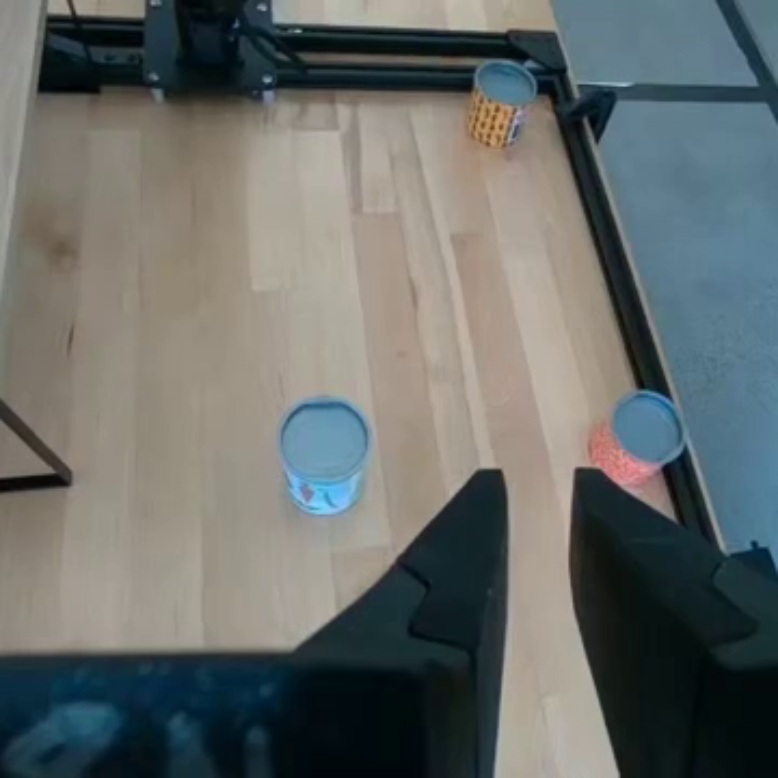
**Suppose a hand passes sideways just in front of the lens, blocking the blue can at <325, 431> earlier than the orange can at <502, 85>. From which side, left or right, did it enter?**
left

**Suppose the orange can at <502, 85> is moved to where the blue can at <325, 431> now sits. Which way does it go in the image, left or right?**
left

